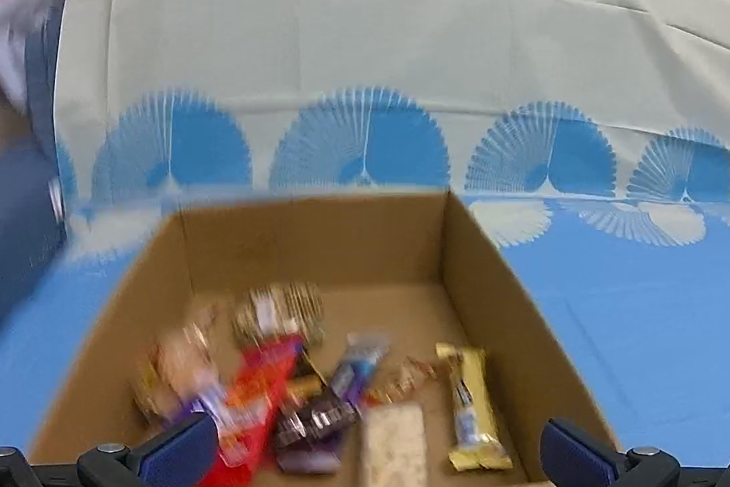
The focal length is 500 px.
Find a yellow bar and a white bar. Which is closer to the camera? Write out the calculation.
Yellow bar: at (471, 402), depth ≈ 32.0 cm
White bar: at (394, 452), depth ≈ 28.8 cm
Comparison: 28.8 < 32.0
Answer: white bar
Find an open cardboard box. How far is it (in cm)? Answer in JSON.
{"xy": [311, 236], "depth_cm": 47.4}
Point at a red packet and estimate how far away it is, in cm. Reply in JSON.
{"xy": [252, 395], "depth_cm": 33.0}
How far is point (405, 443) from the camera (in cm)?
29.3
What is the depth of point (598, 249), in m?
0.628
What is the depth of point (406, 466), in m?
0.278
